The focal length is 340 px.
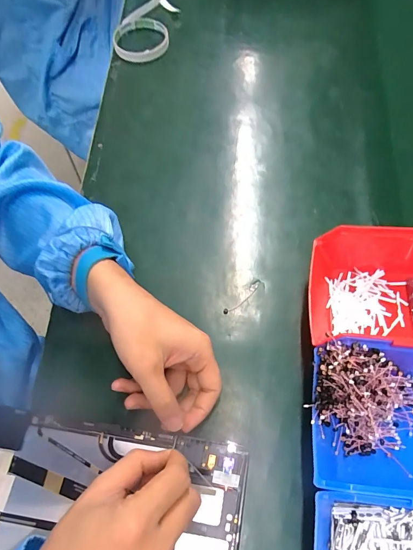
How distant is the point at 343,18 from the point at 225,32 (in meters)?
0.21

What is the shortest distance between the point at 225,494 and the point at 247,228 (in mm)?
289

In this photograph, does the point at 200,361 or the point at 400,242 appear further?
the point at 400,242

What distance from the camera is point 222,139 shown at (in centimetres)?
50.2

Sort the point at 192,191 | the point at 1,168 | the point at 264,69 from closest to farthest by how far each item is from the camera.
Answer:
the point at 1,168, the point at 192,191, the point at 264,69

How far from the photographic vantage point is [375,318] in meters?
0.35

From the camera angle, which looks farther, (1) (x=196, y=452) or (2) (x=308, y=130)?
(2) (x=308, y=130)

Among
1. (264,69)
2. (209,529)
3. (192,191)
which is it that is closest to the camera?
(209,529)

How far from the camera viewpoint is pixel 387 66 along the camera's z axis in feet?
2.31

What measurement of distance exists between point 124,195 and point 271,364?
27.8 centimetres

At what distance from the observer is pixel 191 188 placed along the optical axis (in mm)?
454

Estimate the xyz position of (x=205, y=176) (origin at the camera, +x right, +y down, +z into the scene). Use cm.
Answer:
(0.0, -10.8, 46.6)

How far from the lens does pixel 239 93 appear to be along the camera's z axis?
1.805 feet

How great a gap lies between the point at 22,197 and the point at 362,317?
358 millimetres

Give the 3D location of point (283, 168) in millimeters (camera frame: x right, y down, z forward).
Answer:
(99, -120, 478)

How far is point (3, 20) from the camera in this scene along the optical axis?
0.88 m

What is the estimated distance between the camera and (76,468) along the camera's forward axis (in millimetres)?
261

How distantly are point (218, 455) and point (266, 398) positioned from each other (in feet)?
0.26

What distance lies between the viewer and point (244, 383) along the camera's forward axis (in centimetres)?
32.5

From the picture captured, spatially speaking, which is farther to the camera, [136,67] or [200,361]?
[136,67]

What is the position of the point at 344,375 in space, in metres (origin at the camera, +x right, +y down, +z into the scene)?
(0.111, 0.083, 0.258)

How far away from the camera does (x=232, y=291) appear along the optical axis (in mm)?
378

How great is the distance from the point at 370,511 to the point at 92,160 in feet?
1.66
